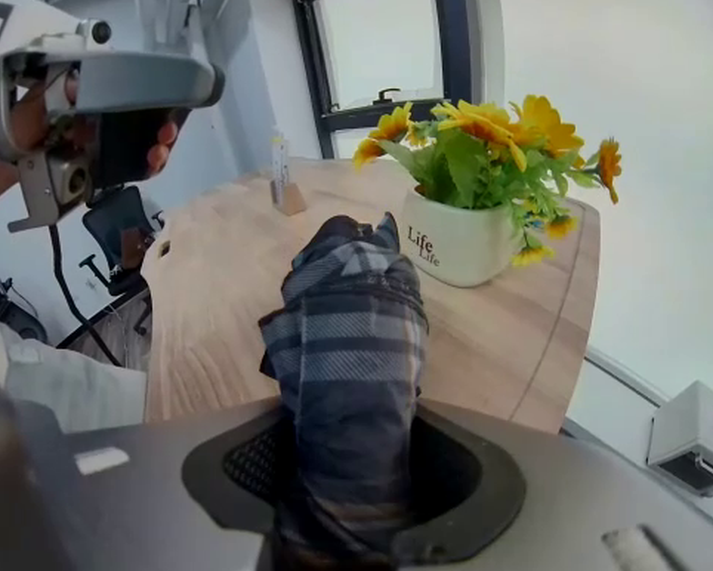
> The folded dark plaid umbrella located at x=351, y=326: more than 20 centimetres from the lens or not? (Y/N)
N
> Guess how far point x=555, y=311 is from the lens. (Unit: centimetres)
approx. 17.2 centimetres
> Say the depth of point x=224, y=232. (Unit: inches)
approx. 16.8 inches
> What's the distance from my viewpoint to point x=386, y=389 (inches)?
approx. 3.0 inches
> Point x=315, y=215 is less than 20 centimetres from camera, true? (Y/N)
N
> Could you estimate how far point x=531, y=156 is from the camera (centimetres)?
approx. 11.3 centimetres
